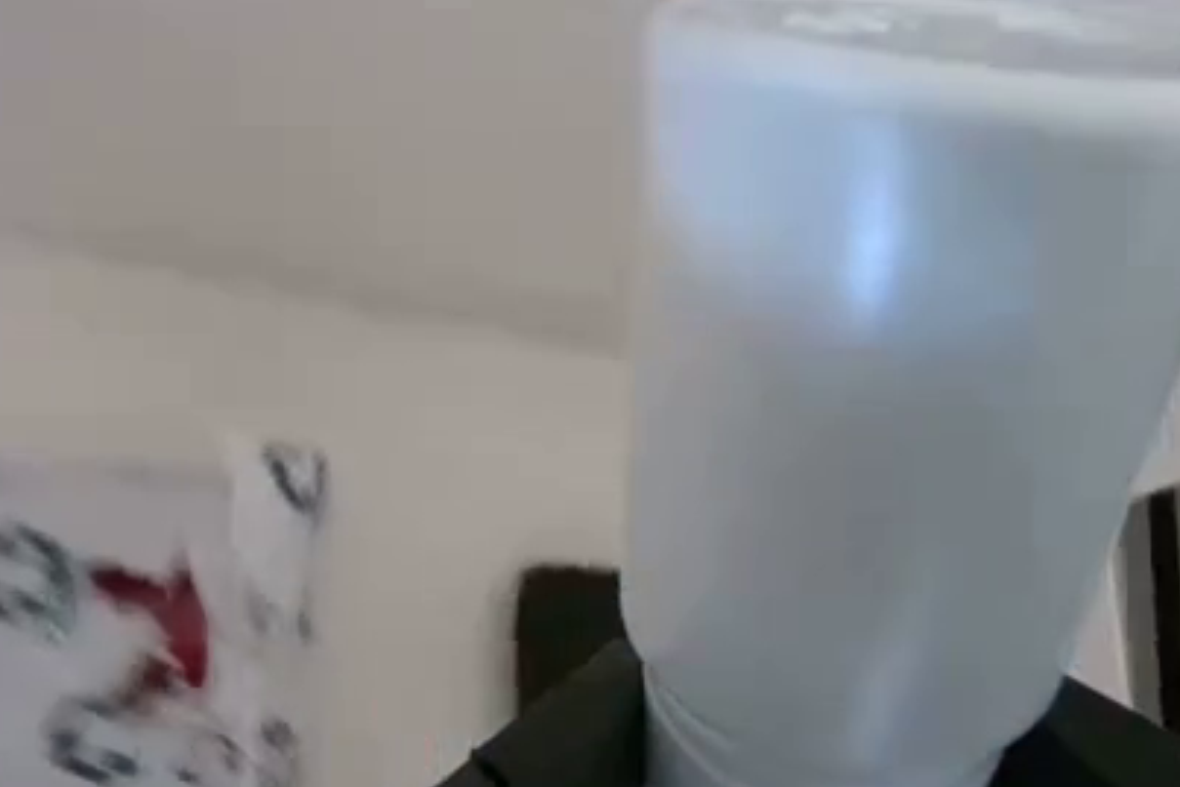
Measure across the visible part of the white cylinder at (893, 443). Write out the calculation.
Actual size ≈ 4.0 cm
Opposite edges: (635, 431), (1144, 455)
Apparent size = sqrt((1144 - 635)^2 + (455 - 431)^2) = 510 px
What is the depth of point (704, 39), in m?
0.061
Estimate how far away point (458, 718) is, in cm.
30.6
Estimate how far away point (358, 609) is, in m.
0.303
